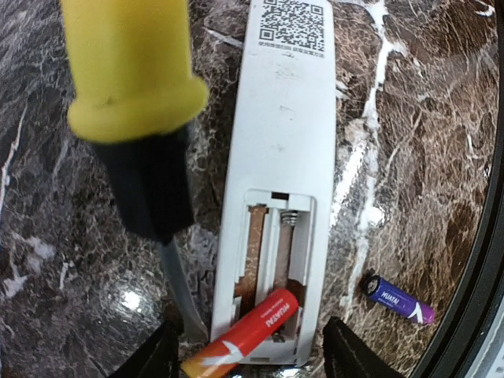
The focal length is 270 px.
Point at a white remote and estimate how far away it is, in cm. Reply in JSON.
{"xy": [282, 150], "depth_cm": 8.6}
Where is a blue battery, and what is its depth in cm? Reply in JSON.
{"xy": [398, 299], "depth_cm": 9.6}
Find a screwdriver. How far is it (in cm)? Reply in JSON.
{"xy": [130, 71], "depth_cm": 2.8}
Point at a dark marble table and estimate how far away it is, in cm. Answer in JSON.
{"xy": [425, 142], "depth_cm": 11.5}
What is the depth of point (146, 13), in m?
0.028
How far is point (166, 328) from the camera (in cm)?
8.3
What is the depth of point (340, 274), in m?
0.105
